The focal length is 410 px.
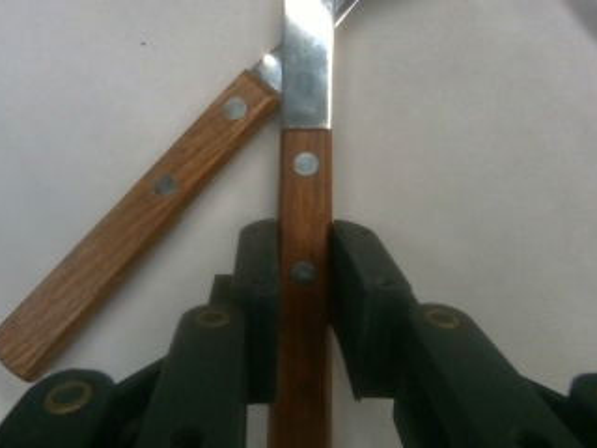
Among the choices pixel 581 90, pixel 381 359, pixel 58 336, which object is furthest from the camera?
pixel 581 90

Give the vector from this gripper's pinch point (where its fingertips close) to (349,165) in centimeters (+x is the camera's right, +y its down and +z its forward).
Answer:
(1.4, -2.3, 0.2)

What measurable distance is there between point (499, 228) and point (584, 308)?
0.101 ft

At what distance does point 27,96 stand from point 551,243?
15.4 cm

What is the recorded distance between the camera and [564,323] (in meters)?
0.114

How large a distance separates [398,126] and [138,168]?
0.074m

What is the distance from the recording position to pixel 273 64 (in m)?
0.091

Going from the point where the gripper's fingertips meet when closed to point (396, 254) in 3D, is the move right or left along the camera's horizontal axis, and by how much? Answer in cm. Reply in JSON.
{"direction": "right", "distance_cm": 2.7}

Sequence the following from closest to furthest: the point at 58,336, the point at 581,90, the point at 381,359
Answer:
the point at 381,359, the point at 58,336, the point at 581,90

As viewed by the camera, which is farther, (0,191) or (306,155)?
(0,191)

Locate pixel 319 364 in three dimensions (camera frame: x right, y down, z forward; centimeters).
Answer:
(0.4, 2.8, 8.2)

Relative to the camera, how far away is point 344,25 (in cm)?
11.7

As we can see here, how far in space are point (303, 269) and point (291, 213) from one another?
1.2 centimetres

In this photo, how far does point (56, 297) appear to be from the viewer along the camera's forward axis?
9.8cm

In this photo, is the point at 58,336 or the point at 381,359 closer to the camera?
the point at 381,359

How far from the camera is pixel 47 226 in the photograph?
4.30 inches

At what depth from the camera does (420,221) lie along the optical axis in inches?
4.50

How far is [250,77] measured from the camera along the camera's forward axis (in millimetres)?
100

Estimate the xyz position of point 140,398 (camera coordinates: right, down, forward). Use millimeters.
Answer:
(-25, 28, 62)

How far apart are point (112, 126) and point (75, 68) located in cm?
2.1

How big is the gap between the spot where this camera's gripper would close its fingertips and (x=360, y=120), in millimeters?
40

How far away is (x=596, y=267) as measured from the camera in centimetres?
11.6

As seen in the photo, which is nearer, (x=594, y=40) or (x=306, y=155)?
(x=306, y=155)

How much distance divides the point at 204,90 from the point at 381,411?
101 mm

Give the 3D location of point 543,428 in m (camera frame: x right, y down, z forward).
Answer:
(0.028, 0.023, 0.048)

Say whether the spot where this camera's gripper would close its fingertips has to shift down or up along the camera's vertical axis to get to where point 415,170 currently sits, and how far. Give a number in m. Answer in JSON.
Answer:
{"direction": "up", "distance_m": 0.021}

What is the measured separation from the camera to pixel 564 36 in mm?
120
